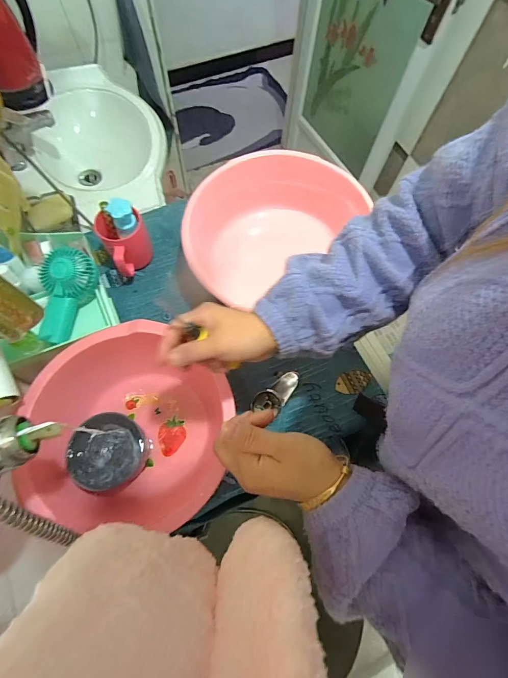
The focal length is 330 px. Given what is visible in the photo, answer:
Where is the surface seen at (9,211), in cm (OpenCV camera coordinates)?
(-38.8, -20.3, 51.7)

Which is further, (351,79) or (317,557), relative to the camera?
(351,79)

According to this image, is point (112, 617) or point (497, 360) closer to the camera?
point (112, 617)

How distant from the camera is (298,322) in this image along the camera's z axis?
1.079 ft

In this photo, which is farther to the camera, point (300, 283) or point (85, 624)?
point (300, 283)

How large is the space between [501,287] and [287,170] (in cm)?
53.6

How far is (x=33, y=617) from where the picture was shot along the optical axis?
11.5cm

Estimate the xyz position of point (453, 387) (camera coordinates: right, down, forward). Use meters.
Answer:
(0.122, 0.030, 0.200)

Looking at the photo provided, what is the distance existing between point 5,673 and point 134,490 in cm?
43.7

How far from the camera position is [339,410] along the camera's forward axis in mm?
567

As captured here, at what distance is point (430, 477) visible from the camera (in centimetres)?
21.4

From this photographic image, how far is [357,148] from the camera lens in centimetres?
134.2

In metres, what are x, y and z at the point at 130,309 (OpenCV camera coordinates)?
(-0.237, -0.056, 0.627)

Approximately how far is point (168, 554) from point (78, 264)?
42.1 cm

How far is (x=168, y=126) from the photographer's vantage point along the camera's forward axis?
1.307m

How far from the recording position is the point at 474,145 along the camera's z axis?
25.4 cm

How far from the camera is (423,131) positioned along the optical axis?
111.7cm

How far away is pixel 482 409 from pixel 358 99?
55.27 inches

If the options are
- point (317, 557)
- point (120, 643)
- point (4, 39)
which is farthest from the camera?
point (4, 39)

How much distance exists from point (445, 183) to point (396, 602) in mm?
330

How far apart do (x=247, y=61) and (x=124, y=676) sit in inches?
106.08

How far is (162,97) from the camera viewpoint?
3.920 ft

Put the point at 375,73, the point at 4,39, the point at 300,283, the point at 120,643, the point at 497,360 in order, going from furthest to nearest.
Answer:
the point at 375,73 > the point at 4,39 > the point at 300,283 > the point at 497,360 > the point at 120,643
